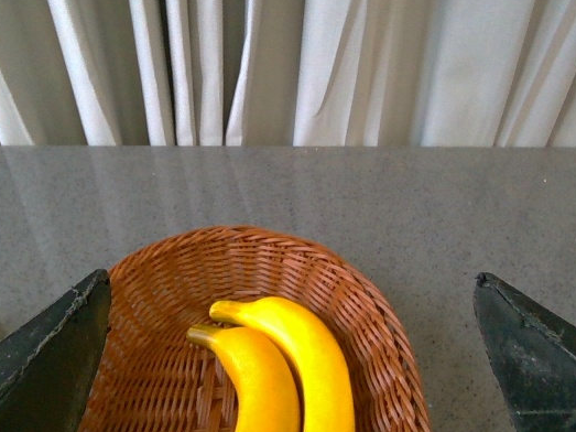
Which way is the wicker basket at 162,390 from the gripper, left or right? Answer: Left.
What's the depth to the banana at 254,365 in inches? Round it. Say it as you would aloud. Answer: Eleven inches.
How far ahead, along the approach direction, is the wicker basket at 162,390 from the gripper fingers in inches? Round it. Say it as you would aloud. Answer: Five inches.
